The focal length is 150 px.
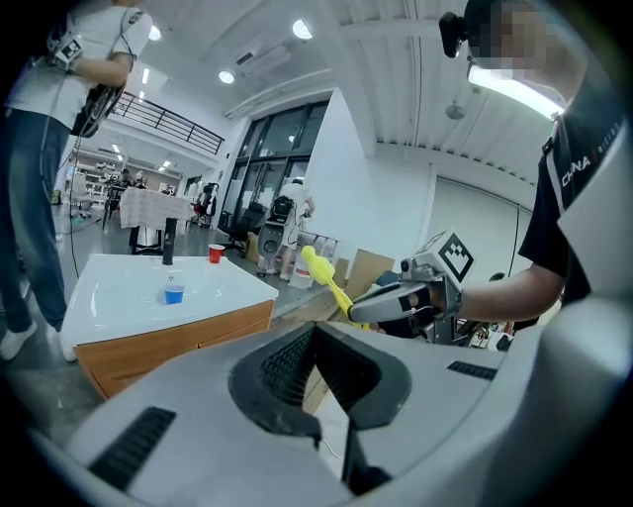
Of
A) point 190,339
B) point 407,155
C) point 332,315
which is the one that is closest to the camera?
point 190,339

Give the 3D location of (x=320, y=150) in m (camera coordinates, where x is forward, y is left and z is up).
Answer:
(2.838, -0.158, 2.131)

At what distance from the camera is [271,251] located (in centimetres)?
179.5

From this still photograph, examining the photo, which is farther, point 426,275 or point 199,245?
point 199,245

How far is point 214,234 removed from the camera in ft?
12.855

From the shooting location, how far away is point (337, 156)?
266.8cm

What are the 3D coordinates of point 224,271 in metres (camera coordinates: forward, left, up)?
(0.591, 0.390, -0.096)

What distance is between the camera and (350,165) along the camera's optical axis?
2.553 metres

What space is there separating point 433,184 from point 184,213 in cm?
355.7

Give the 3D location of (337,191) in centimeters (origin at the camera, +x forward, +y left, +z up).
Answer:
(266.4, -45.2, 108.9)

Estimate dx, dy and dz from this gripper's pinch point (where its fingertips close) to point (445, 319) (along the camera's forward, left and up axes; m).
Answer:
(0.044, -0.173, -0.042)

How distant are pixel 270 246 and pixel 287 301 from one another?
703 mm

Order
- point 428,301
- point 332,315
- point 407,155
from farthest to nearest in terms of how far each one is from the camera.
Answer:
point 407,155
point 332,315
point 428,301

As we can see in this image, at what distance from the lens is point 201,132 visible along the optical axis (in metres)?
3.822

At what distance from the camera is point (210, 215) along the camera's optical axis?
4353 mm

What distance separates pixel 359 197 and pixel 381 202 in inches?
15.29

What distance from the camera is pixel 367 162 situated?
2.414m

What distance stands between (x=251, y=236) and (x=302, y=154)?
7.845 ft

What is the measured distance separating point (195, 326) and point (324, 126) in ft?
12.939

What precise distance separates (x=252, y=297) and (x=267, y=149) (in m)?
5.000

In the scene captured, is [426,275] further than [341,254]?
No

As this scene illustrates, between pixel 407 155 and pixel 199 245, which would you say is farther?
pixel 199 245

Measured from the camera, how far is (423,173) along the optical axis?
1.985 m

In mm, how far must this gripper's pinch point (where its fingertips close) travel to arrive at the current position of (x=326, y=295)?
2215

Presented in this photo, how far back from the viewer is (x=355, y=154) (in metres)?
2.510

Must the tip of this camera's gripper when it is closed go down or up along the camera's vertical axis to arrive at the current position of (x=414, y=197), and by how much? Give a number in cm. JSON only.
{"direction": "up", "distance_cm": 89.9}

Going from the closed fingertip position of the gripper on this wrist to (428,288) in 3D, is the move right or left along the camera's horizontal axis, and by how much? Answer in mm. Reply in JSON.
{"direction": "right", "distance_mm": 144}
